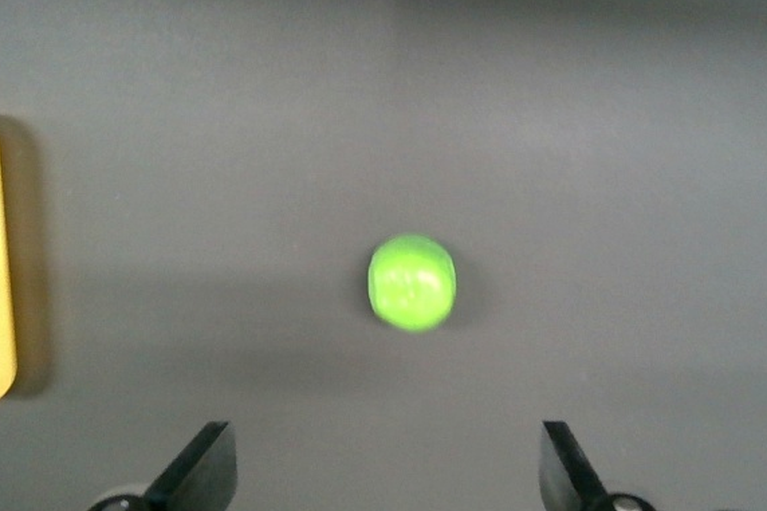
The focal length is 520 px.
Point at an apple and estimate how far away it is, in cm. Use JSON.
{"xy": [413, 283], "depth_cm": 39.9}
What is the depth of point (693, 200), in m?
0.46
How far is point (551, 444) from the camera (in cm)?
13.2
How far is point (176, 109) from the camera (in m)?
0.45
